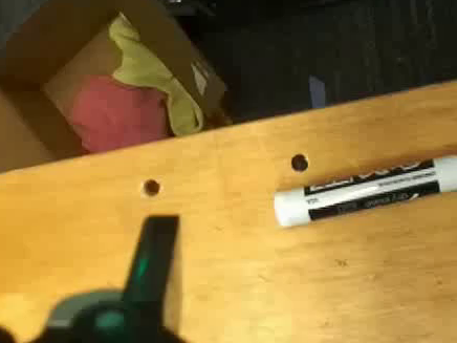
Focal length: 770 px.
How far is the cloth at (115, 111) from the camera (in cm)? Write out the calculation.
True span ~ 13.5 cm
Edge pixels: (68, 118), (164, 104)
Apparent span = sqrt((164 - 68)**2 + (118 - 104)**2) = 97 px
Distance = focal length * true span / apparent span = 770 * 13.5 / 97 = 107.2 cm
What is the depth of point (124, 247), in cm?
41.1
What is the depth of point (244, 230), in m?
0.398
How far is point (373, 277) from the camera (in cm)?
38.7
